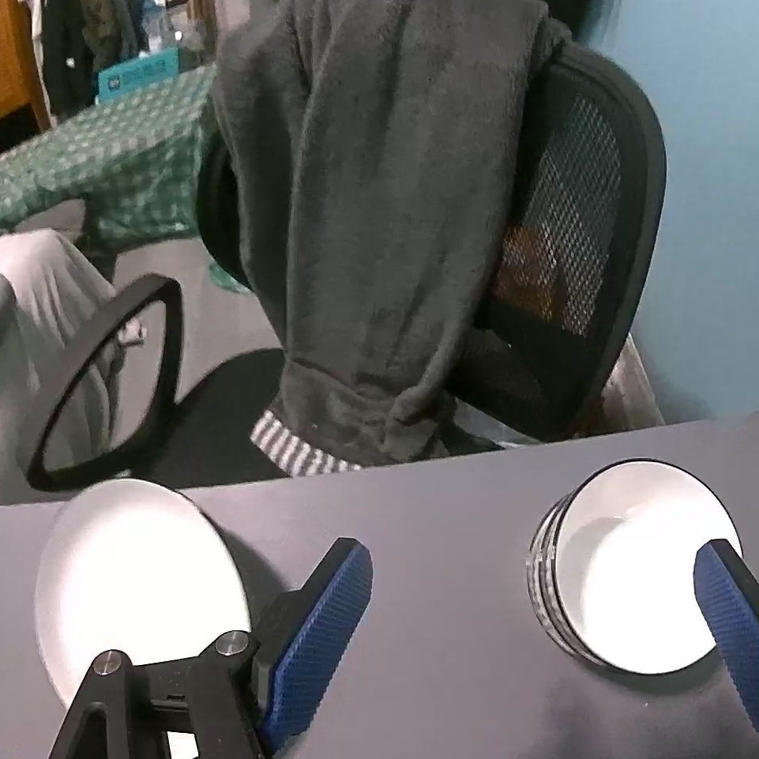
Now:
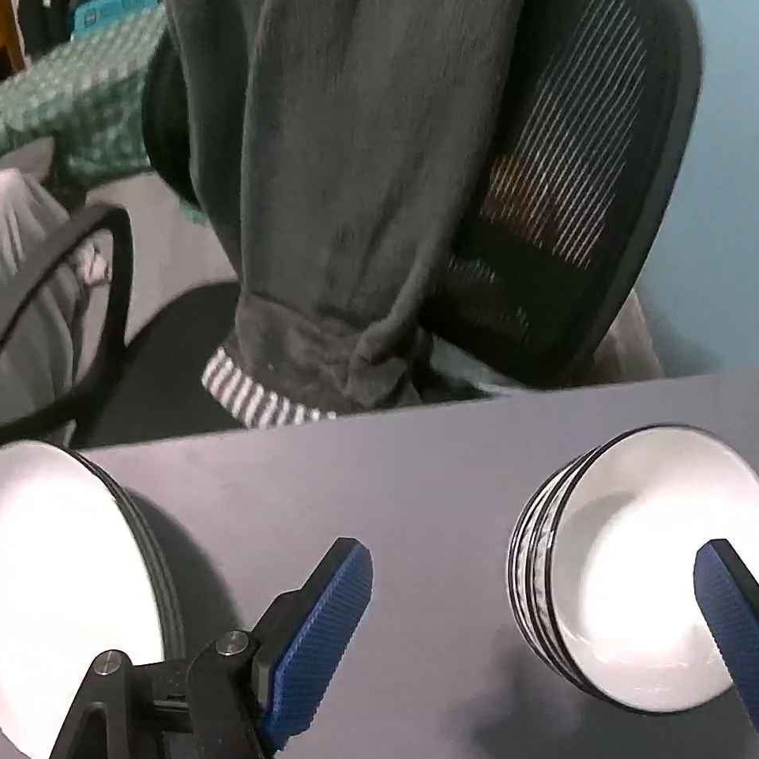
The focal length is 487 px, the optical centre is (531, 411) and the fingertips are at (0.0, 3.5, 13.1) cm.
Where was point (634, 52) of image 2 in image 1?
[611, 157]
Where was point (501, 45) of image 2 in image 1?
[506, 158]
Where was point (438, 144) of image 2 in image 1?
[459, 240]
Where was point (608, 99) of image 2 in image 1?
[594, 197]
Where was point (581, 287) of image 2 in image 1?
[583, 352]
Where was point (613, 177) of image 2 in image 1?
[601, 265]
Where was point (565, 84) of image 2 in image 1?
[560, 186]
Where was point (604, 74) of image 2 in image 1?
[589, 176]
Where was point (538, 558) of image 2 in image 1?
[546, 569]
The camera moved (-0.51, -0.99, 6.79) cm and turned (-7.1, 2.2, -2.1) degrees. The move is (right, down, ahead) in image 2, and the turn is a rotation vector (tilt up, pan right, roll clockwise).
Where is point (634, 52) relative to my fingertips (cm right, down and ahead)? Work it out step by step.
In image 1: (611, 157)
Lens distortion: too large to triangulate
Depth by eye ~ 20.3 cm
Right of the camera ~ 5.5 cm
Down from the camera ~ -19.1 cm
Offset = (right, down, depth) - fingertips = (5.5, -19.1, 20.3) - (0.0, 3.5, 13.1) = (5.5, -22.6, 7.2) cm
Is that point where the fingertips would close? no
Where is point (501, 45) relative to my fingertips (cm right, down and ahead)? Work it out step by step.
In image 1: (506, 158)
Lens distortion: too large to triangulate
Depth by eye ~ 21.5 cm
Right of the camera ~ -1.7 cm
Down from the camera ~ -20.5 cm
Offset = (right, down, depth) - fingertips = (-1.7, -20.5, 21.5) - (0.0, 3.5, 13.1) = (-1.7, -24.0, 8.4) cm
Is that point where the fingertips would close? no
